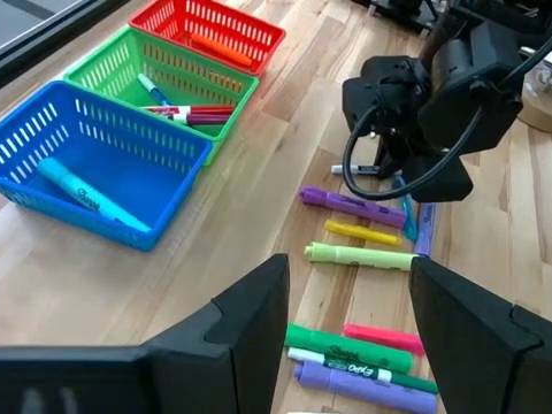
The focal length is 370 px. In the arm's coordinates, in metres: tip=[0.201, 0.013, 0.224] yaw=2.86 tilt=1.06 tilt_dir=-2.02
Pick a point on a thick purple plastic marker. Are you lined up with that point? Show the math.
Thick purple plastic marker: at (383, 214)
Where the gripper would land, going straight down: below the picture
Gap right in the picture ≈ 0.117 m
Gap up in the picture ≈ 0.201 m
Picture right, in the arm's axes = (cos(yaw), sin(yaw)) = (cos(2.86), sin(2.86)) = (-0.961, 0.278)
Picture up, in the arm's axes = (-sin(yaw), cos(yaw)) = (-0.278, -0.961)
Move = gap right × picture right + gap up × picture up = 0.117 × (-0.961, 0.278) + 0.201 × (-0.278, -0.961) = (-0.168, -0.161) m
Target = tip + move = (0.201, 0.013) + (-0.168, -0.161) = (0.033, -0.148) m
Distance to move = √((-0.168)² + (-0.161)²) = 0.233 m
Lined up (within 0.02 m)? 0.233 ≥ 0.02, so no
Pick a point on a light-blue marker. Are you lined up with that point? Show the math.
Light-blue marker: at (51, 168)
Where the gripper would land, going straight down: below the picture
Gap right in the picture ≈ -0.204 m
Gap up in the picture ≈ 0.178 m
Picture right, in the arm's axes = (cos(yaw), sin(yaw)) = (cos(2.86), sin(2.86)) = (-0.961, 0.278)
Picture up, in the arm's axes = (-sin(yaw), cos(yaw)) = (-0.278, -0.961)
Move = gap right × picture right + gap up × picture up = -0.204 × (-0.961, 0.278) + 0.178 × (-0.278, -0.961) = (0.147, -0.228) m
Target = tip + move = (0.201, 0.013) + (0.147, -0.228) = (0.348, -0.215) m
Distance to move = √(0.147² + (-0.228)²) = 0.271 m
Lined up (within 0.02 m)? 0.271 ≥ 0.02, so no
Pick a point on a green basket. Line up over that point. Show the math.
Green basket: at (197, 82)
Where the gripper would land, going straight down: below the picture
Gap right in the picture ≈ -0.110 m
Gap up in the picture ≈ 0.328 m
Picture right, in the arm's axes = (cos(yaw), sin(yaw)) = (cos(2.86), sin(2.86)) = (-0.961, 0.278)
Picture up, in the arm's axes = (-sin(yaw), cos(yaw)) = (-0.278, -0.961)
Move = gap right × picture right + gap up × picture up = -0.110 × (-0.961, 0.278) + 0.328 × (-0.278, -0.961) = (0.015, -0.346) m
Target = tip + move = (0.201, 0.013) + (0.015, -0.346) = (0.216, -0.333) m
Distance to move = √(0.015² + (-0.346)²) = 0.346 m
Lined up before moving (within 0.02 m)? 0.346 ≥ 0.02, so no
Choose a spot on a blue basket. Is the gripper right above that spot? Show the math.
Blue basket: at (132, 155)
Where the gripper would land, going straight down: below the picture
Gap right in the picture ≈ -0.149 m
Gap up in the picture ≈ 0.221 m
Picture right, in the arm's axes = (cos(yaw), sin(yaw)) = (cos(2.86), sin(2.86)) = (-0.961, 0.278)
Picture up, in the arm's axes = (-sin(yaw), cos(yaw)) = (-0.278, -0.961)
Move = gap right × picture right + gap up × picture up = -0.149 × (-0.961, 0.278) + 0.221 × (-0.278, -0.961) = (0.082, -0.254) m
Target = tip + move = (0.201, 0.013) + (0.082, -0.254) = (0.283, -0.241) m
Distance to move = √(0.082² + (-0.254)²) = 0.267 m
Lined up (within 0.02 m)? 0.267 ≥ 0.02, so no
